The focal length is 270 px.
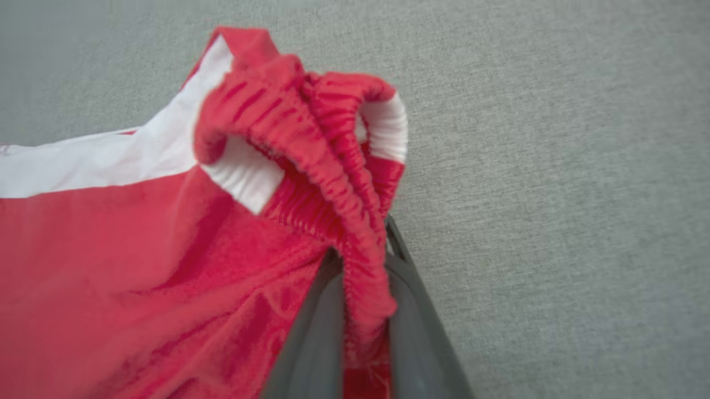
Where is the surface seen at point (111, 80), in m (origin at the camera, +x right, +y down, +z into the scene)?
(-0.181, -0.087, 0.195)

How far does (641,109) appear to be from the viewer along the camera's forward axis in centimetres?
12.6

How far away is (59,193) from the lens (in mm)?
154

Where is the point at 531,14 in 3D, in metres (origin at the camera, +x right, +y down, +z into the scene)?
(0.100, -0.104, 0.151)

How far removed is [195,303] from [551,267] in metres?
0.158

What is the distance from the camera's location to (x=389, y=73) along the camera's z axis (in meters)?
0.153

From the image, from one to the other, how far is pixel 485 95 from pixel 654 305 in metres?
0.116

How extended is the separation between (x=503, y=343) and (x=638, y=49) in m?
0.165

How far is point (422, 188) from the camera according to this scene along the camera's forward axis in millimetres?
132

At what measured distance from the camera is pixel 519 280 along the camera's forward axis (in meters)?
0.116

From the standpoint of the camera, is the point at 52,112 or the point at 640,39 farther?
the point at 52,112

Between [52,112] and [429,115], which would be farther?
[52,112]

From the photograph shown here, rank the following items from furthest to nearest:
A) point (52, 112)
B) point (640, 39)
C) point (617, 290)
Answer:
point (52, 112)
point (640, 39)
point (617, 290)

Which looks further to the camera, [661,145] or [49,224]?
[49,224]

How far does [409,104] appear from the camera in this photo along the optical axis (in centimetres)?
14.5

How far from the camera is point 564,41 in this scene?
0.142 m

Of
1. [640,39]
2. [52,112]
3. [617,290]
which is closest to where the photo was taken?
[617,290]

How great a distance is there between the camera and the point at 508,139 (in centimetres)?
13.2

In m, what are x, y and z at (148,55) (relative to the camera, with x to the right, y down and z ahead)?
(-0.152, -0.106, 0.195)

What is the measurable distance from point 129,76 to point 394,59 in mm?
190

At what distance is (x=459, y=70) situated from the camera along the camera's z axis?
147 mm

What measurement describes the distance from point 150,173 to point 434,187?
146 mm

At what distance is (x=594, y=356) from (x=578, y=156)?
8.5cm
